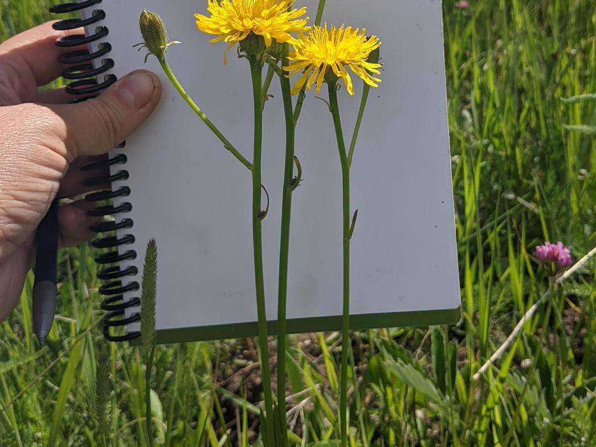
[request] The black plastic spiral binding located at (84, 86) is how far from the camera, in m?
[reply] It's roughly 0.412 m from the lens.
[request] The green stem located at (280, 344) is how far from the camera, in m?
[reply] It's roughly 0.307 m from the lens.
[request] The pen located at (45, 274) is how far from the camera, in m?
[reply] It's roughly 0.409 m from the lens.
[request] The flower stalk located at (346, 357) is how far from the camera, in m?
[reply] It's roughly 0.312 m from the lens.
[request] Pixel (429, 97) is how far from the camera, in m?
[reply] It's roughly 0.386 m from the lens.
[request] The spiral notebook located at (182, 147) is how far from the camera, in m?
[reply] It's roughly 0.398 m from the lens.
